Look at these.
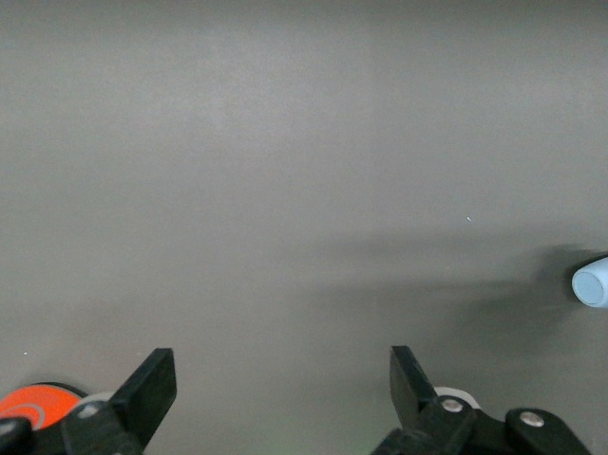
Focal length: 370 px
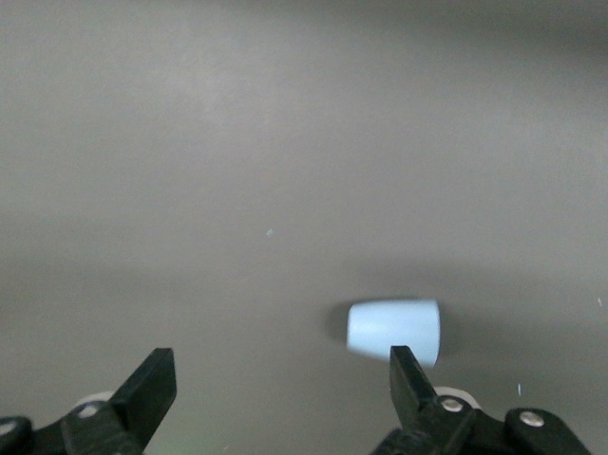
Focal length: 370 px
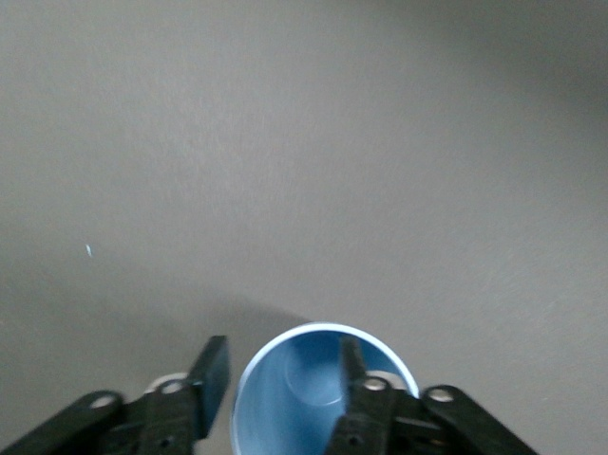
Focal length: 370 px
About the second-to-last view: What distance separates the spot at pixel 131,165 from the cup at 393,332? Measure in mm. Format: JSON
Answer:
{"answer_mm": 406}
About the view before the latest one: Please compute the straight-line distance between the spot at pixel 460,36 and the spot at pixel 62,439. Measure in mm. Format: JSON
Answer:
{"answer_mm": 506}
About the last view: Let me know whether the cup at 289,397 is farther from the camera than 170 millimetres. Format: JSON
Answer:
{"answer": true}
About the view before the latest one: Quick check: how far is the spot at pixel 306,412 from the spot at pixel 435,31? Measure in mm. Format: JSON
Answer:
{"answer_mm": 539}
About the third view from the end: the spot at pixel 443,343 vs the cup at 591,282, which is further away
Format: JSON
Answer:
{"answer": "spot at pixel 443,343"}
